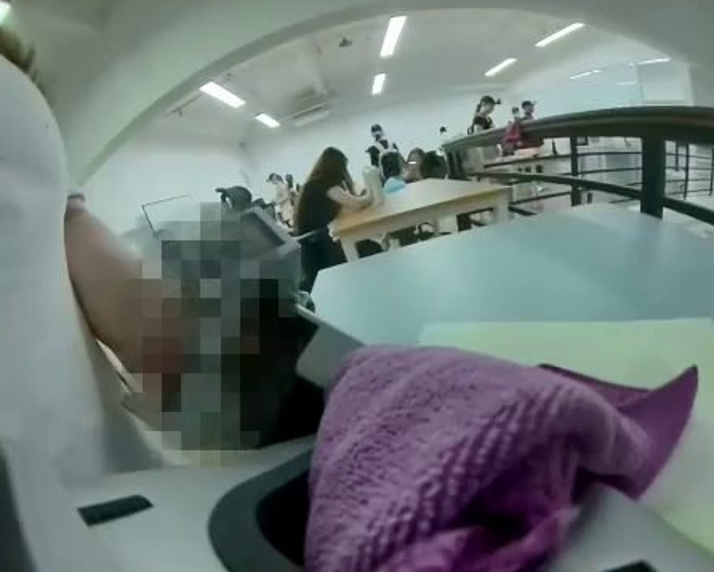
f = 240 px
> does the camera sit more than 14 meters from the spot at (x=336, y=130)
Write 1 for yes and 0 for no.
0
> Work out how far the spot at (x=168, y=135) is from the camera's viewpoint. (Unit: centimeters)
340.6 centimeters.
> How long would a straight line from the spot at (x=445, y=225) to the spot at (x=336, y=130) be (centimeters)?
496.9 centimeters.
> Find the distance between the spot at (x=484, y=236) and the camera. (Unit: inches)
19.1 inches.
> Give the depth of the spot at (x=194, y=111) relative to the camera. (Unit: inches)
146.0 inches.
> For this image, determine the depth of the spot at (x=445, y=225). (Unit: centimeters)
219.6 centimeters.
